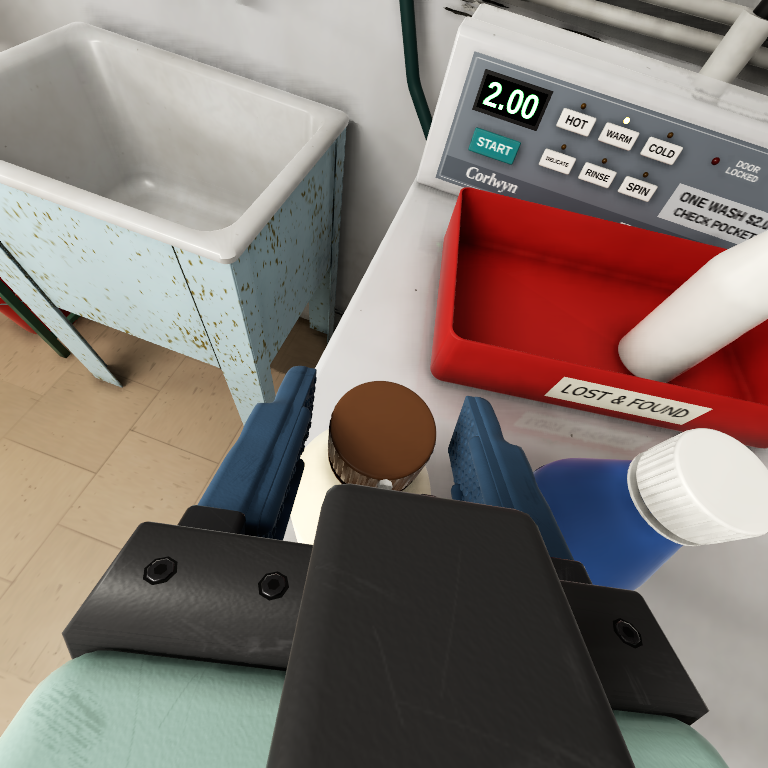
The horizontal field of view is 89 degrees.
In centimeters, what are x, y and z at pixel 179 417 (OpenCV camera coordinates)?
(-67.0, 11.0, 126.3)

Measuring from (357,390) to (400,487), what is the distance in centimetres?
3.9

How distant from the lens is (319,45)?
0.789 metres

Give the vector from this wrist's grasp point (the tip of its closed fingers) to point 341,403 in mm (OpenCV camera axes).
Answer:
(-16, -4, -22)

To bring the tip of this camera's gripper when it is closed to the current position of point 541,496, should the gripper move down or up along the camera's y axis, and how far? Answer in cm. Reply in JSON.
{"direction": "down", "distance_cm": 2.1}

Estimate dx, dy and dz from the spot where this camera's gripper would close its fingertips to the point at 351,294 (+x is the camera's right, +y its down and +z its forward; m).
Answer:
(-0.115, -0.326, 1.198)

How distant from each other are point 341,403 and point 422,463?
1.38 inches

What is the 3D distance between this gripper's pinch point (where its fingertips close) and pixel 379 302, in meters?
0.279

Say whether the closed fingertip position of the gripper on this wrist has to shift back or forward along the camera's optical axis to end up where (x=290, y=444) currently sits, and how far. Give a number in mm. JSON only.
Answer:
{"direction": "back", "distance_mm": 50}

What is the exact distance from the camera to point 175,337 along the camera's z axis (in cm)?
87.3

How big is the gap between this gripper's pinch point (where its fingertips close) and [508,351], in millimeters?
196

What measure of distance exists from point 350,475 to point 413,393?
0.122ft

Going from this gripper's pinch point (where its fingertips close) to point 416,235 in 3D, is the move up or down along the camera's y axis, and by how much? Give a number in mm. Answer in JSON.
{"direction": "up", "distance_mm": 197}

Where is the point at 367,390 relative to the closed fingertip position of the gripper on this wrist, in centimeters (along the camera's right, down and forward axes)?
(-0.7, -0.9, -1.7)

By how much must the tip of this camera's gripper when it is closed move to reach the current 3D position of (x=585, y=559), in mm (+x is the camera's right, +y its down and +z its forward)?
(90, 68, 15)

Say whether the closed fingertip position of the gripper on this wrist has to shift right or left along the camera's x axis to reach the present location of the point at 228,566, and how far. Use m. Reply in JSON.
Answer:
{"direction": "left", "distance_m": 0.026}

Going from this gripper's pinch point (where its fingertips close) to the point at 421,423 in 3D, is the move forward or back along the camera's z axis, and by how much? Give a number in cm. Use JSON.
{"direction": "back", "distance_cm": 2.1}

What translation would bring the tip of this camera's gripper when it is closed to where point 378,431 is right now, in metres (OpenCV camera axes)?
(-0.003, 0.005, -0.025)

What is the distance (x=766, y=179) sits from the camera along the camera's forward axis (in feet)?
1.456

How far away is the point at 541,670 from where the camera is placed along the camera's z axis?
38mm
